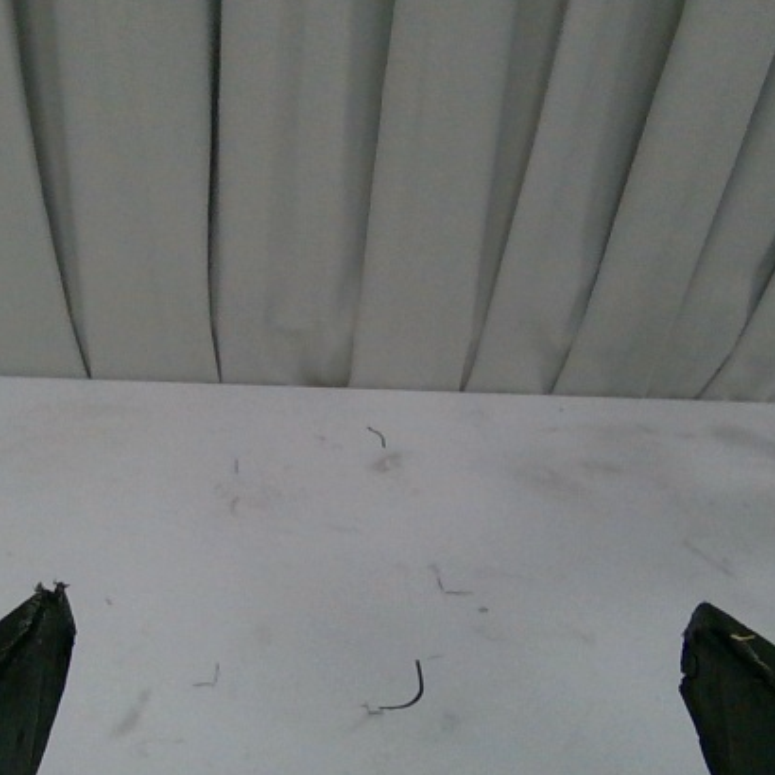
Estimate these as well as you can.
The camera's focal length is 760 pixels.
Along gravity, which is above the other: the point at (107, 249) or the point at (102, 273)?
It's the point at (107, 249).
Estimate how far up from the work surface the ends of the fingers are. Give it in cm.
The drop is 25.3 cm.
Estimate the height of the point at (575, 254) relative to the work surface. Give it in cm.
It's 14.4 cm up.
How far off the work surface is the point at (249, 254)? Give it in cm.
It's 13.3 cm up.
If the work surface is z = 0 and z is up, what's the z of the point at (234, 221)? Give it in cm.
It's 16.0 cm up.
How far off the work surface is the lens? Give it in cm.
It's 32.3 cm up.
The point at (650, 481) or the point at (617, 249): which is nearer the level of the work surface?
It's the point at (650, 481).
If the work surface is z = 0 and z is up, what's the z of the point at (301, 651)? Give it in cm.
Its height is 0.0 cm.
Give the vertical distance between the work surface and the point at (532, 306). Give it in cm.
Its height is 9.5 cm.
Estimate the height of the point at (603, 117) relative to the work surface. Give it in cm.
It's 25.0 cm up.
